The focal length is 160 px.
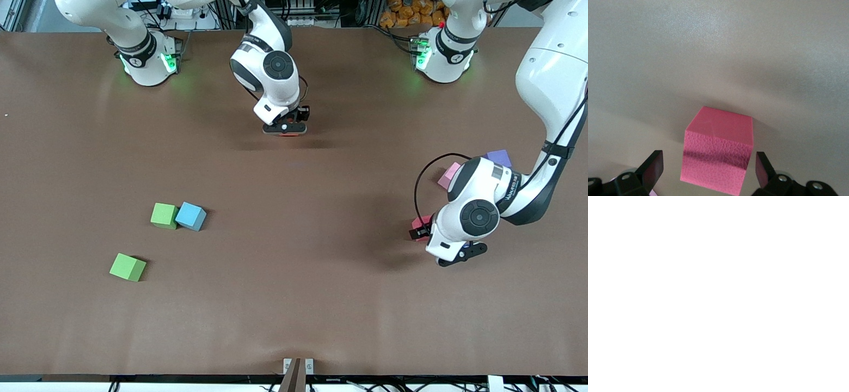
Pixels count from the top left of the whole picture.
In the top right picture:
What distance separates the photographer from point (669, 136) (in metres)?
0.215

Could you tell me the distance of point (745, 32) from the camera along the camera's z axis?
0.159 meters

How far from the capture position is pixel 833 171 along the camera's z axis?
0.188m

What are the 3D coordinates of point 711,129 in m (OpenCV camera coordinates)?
(-0.008, 0.028, 0.145)

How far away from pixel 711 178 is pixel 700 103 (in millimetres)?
83

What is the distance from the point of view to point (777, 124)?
0.183 m

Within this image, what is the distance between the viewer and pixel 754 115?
0.185 meters

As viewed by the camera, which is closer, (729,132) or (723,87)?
(729,132)

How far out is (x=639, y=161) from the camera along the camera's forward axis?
0.786 ft

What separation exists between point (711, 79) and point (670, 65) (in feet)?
0.170

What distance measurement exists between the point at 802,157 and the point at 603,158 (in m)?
0.294

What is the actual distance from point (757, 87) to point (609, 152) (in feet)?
0.802

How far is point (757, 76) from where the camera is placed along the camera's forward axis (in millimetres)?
171

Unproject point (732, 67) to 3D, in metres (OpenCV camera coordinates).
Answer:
(0.013, -0.035, 0.172)

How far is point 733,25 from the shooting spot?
15.9cm

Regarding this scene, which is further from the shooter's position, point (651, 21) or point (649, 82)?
point (649, 82)

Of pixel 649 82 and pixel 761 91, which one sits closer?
pixel 761 91
